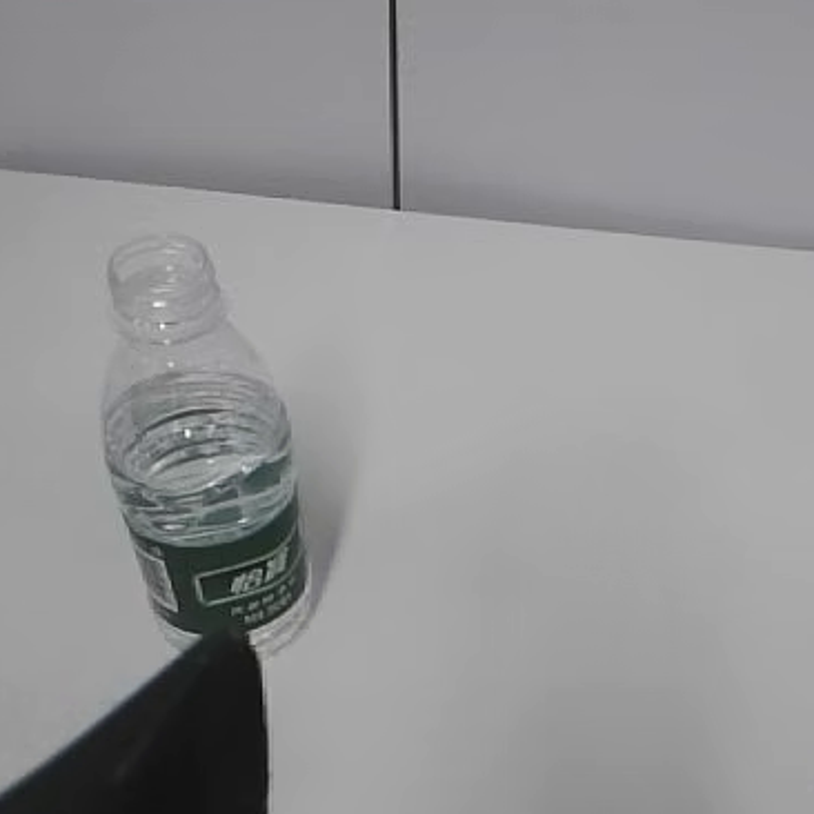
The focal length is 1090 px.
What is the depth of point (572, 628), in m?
0.444
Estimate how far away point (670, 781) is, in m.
0.401
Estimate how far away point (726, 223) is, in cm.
67.4
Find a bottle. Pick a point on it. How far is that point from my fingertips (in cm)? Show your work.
Where the fingertips would meet: at (552, 680), depth ≈ 12.1 cm
Bottle: at (194, 414), depth ≈ 34.2 cm
Ahead = object depth - fingertip depth = 34.2 - 12.1 = 22.1 cm
Right of the fingertips ≈ -11.4 cm
Down from the fingertips ≈ -3.7 cm
Total distance = √(ahead² + right² + down²) = √(22.1² + (-11.4)² + (-3.7)²) = 25.1 cm
